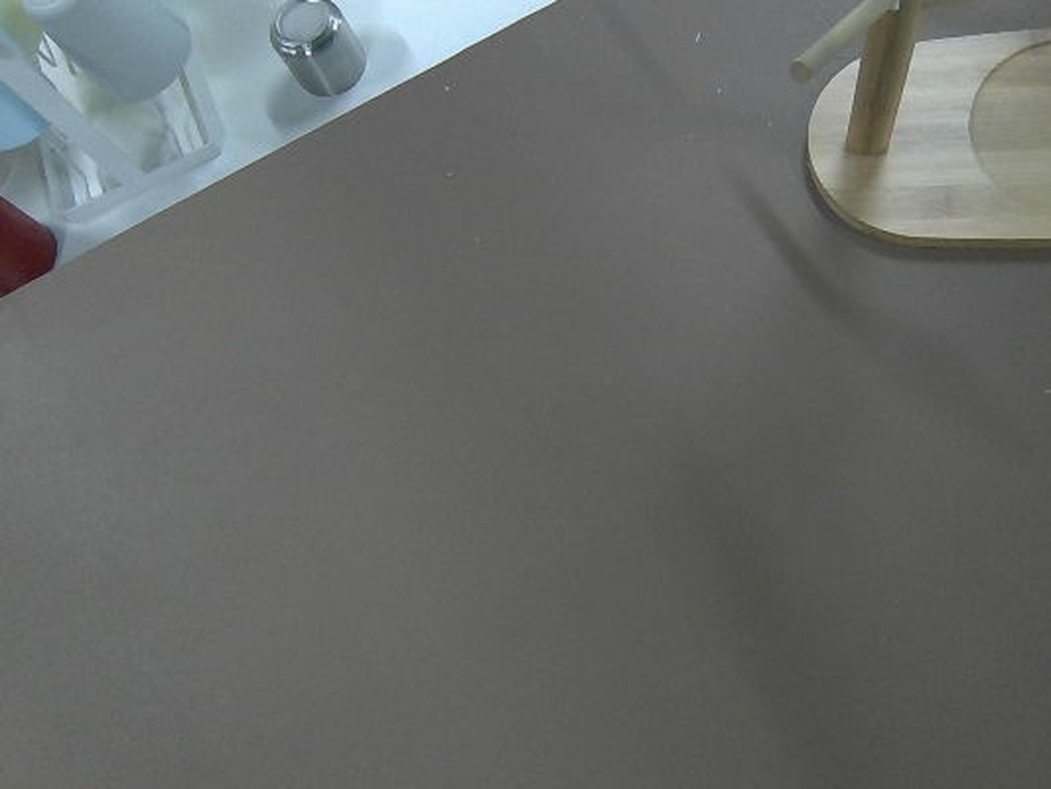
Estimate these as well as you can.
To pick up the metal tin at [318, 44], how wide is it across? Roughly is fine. 6 centimeters.
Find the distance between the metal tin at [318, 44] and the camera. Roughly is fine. 67 centimeters.
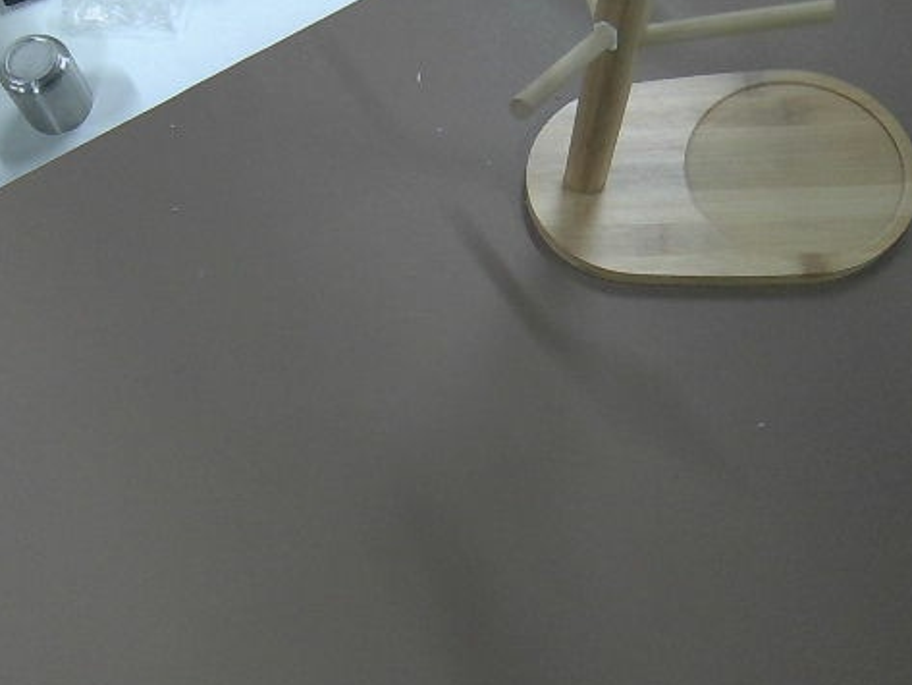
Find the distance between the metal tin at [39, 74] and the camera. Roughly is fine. 67 centimeters.
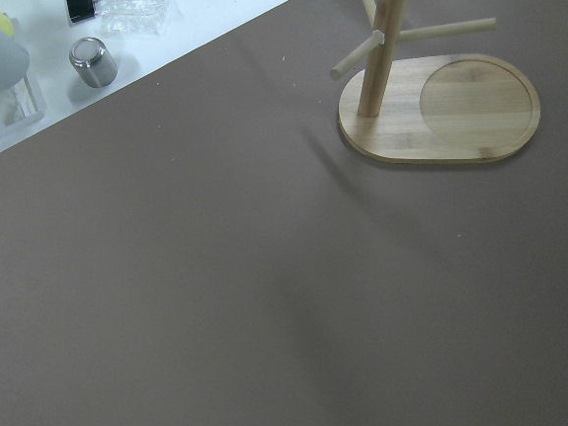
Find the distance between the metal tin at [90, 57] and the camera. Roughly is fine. 67 centimeters.
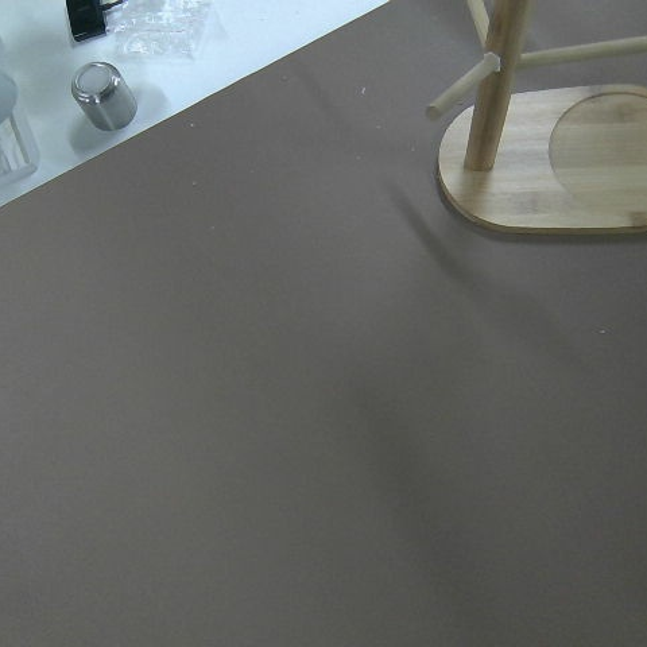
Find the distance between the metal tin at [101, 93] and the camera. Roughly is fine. 67 centimeters.
